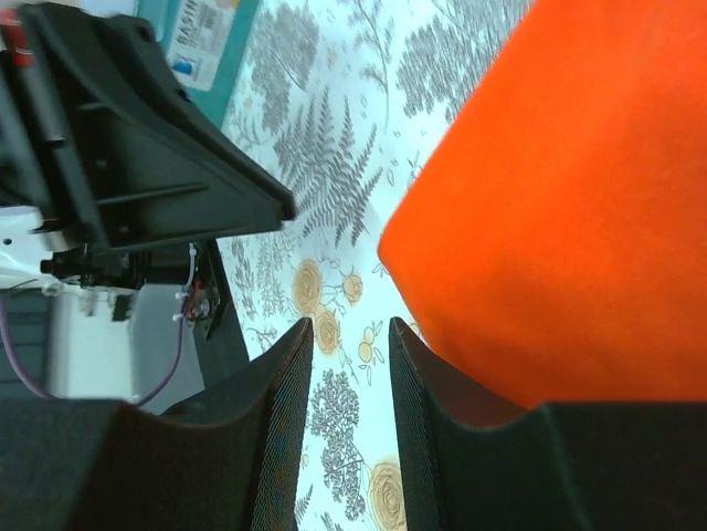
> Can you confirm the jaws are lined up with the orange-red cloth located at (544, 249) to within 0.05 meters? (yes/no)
no
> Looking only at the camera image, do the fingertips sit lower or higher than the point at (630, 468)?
higher
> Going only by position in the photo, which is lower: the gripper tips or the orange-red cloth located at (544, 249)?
the gripper tips
